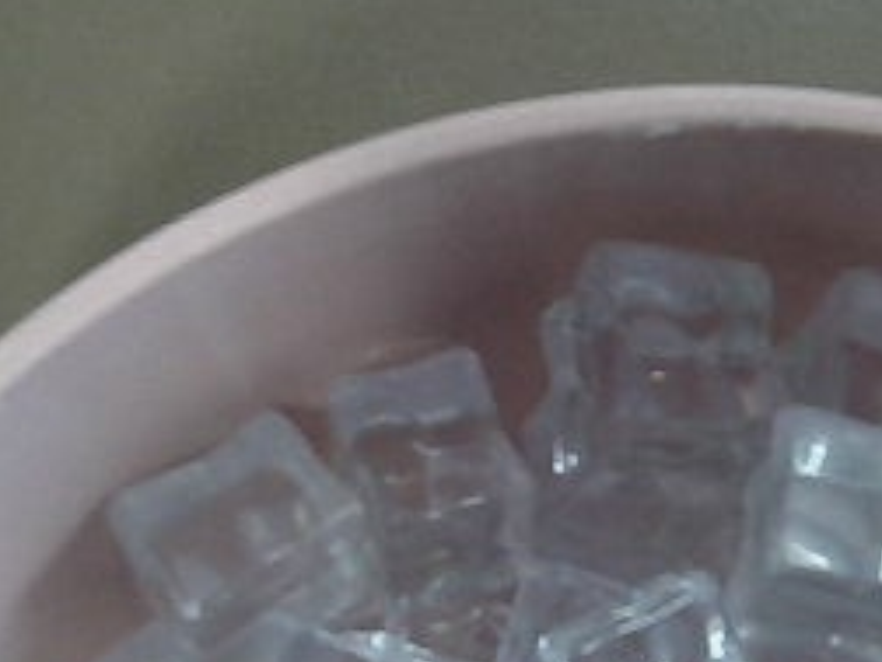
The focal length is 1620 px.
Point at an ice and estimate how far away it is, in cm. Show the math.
Pixel: (239, 534)
Edge pixels: (145, 598), (352, 495)
Size in the image = √((352 − 145)² + (598 − 495)²) = 231 px
Actual size ≈ 2.7 cm
Depth = focal length × actual size ÷ size in the image = 1620 × 2.7 ÷ 231 = 18.9 cm
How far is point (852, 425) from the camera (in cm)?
16.9
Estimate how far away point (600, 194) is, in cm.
16.1
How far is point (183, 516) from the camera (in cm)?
19.0
